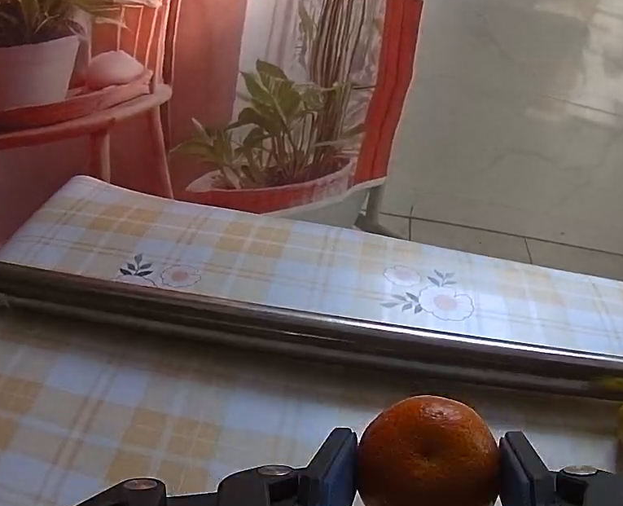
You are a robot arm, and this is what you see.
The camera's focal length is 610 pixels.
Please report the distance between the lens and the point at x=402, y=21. 105.6 centimetres
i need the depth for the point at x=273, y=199 107.2 centimetres
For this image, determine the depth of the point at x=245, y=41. 89.5 centimetres
